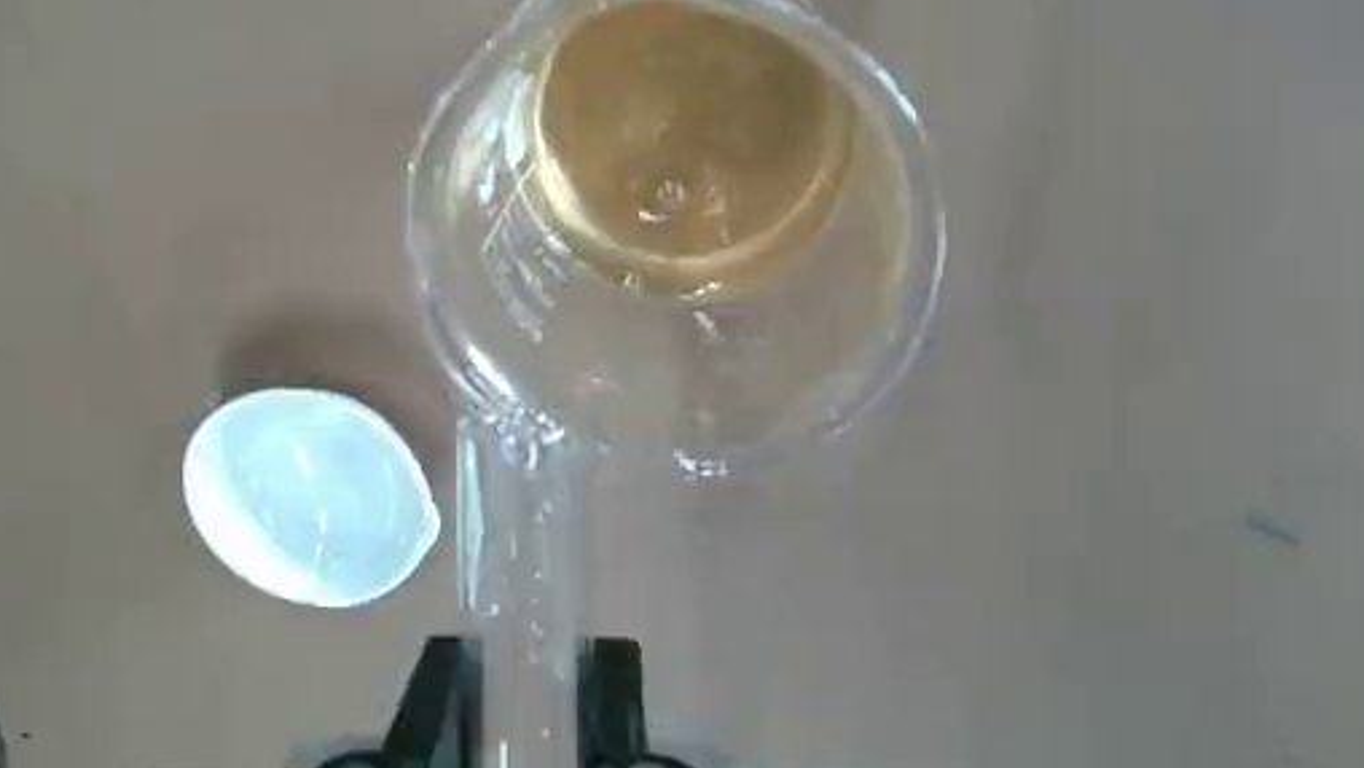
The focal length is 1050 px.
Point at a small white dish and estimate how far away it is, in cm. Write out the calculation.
Location: (307, 490)
Endpoints: (221, 408), (397, 584)
Size in the image = sqrt((397 - 221)**2 + (584 - 408)**2) = 249 px
True size ~ 6.6 cm
Depth = focal length * true size / size in the image = 1050 * 6.6 / 249 = 27.8 cm
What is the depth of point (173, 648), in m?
0.34
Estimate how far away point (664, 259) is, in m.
0.24
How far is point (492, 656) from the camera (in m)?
0.15
